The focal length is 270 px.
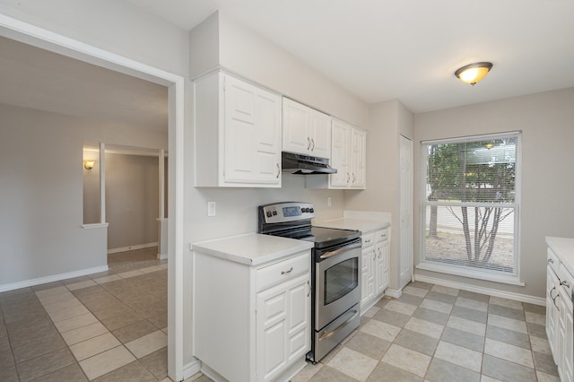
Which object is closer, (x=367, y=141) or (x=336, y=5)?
(x=336, y=5)

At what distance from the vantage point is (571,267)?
1.58 meters

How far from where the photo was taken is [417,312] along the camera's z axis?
3.03 m

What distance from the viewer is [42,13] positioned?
138 cm

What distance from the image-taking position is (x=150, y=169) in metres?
6.58

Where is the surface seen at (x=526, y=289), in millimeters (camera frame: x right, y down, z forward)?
(2976, 1218, 3344)

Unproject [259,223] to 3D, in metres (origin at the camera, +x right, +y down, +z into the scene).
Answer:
(-0.26, 0.31, 2.53)

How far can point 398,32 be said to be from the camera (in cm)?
208

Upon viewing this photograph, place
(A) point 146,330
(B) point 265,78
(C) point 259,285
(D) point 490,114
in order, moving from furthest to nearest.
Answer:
(D) point 490,114, (A) point 146,330, (B) point 265,78, (C) point 259,285

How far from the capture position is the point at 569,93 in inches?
123

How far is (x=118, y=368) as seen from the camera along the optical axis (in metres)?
2.06

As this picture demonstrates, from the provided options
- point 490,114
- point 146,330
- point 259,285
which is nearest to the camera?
point 259,285

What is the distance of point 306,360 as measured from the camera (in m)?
2.15

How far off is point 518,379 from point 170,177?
293 centimetres

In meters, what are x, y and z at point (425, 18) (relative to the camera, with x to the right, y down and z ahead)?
(0.98, -1.22, 1.90)

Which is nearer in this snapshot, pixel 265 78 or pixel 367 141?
pixel 265 78

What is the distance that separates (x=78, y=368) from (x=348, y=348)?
214 centimetres

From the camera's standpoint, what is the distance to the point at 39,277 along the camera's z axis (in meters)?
3.89

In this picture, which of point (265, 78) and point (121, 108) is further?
point (121, 108)

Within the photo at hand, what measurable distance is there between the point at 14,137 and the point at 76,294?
91.5 inches

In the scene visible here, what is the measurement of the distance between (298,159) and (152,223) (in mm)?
5524

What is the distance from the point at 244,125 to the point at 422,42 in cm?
162

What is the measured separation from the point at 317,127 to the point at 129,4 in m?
1.77
